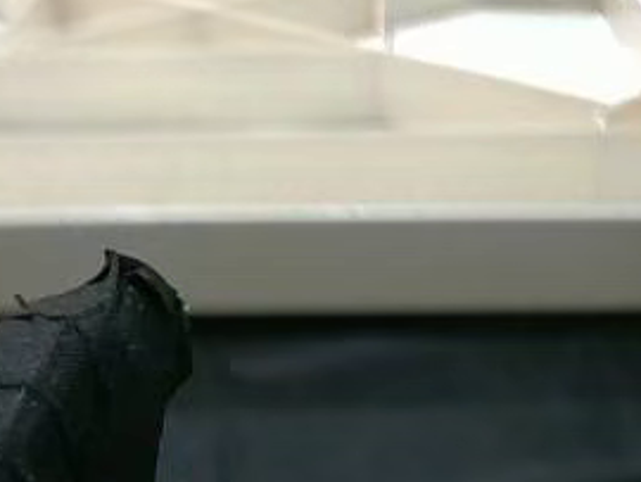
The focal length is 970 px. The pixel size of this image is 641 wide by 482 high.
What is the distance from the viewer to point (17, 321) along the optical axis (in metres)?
0.085

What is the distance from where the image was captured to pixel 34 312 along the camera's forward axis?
0.087 m

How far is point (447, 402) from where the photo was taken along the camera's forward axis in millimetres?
228

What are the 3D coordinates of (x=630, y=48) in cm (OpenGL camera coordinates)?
(12.3, 7.6, -37.2)

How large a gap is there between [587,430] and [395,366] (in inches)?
1.90

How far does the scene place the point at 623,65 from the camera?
366 mm

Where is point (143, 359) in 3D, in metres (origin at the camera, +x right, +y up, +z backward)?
(-0.016, -0.011, -0.093)

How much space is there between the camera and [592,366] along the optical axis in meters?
0.232

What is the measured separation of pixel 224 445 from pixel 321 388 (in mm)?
26

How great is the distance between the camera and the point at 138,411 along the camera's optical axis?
91mm

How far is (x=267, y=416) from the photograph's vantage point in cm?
22.9

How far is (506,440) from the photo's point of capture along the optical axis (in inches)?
8.64

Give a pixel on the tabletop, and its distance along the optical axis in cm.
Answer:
(457,430), 22.2 cm
